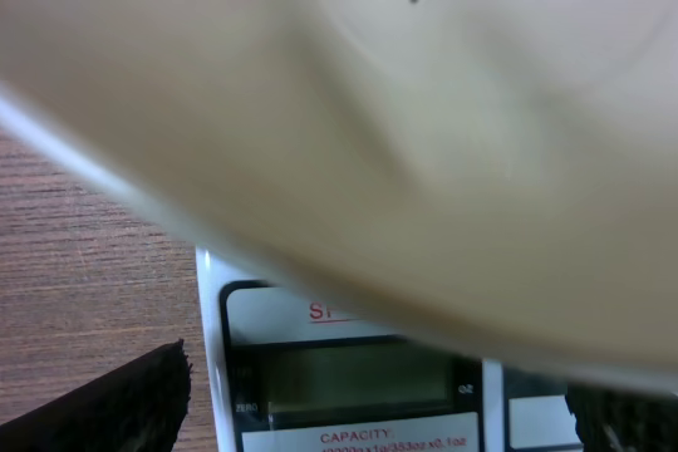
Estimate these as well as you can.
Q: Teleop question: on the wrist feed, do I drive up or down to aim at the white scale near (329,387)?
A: down
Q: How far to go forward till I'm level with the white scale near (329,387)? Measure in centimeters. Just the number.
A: 0.9
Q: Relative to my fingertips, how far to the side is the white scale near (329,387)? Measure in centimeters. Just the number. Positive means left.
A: 1.5
